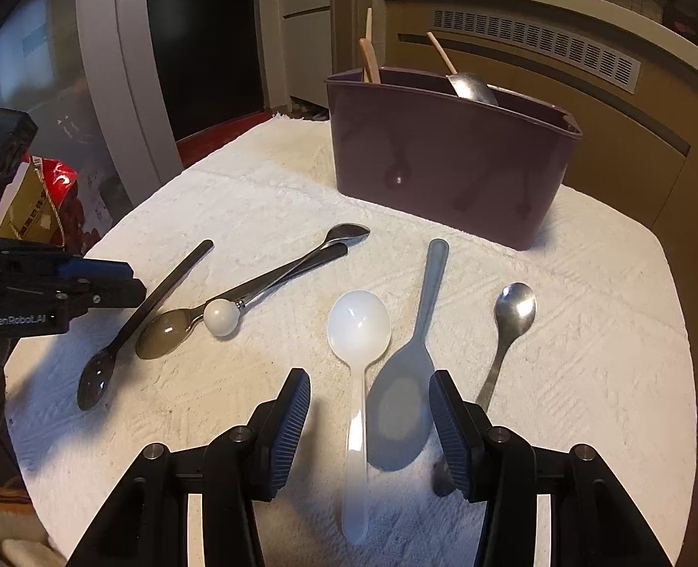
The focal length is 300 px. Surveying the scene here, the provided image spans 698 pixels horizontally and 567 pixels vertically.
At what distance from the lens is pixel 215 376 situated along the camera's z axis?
0.156m

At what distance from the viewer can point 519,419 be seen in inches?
5.11

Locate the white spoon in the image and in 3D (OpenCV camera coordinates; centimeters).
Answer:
[357,356], at (0.4, 3.8, 15.6)

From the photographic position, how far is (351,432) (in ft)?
0.438

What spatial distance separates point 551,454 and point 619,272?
0.766 feet

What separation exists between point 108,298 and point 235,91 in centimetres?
234.5

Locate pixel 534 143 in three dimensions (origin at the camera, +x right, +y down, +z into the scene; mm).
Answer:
(113, -89, 149)

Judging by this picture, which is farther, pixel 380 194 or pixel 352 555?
pixel 380 194

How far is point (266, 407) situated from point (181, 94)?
7.890 feet

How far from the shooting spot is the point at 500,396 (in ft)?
0.459

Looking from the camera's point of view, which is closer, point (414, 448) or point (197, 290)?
point (414, 448)

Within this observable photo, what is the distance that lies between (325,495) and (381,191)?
0.715 feet

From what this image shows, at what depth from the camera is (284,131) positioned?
382 millimetres

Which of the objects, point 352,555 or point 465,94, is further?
point 465,94

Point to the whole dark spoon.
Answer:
[96, 379]

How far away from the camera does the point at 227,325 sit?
16.9cm

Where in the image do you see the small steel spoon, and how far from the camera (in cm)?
[510,327], 16.5 cm

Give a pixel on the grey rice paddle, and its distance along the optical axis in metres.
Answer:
(406, 376), 0.137 metres

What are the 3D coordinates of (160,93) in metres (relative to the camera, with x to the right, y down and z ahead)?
(-0.548, -0.547, 0.620)

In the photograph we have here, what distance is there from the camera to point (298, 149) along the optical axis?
33.8 cm

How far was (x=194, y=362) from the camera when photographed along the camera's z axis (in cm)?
16.2
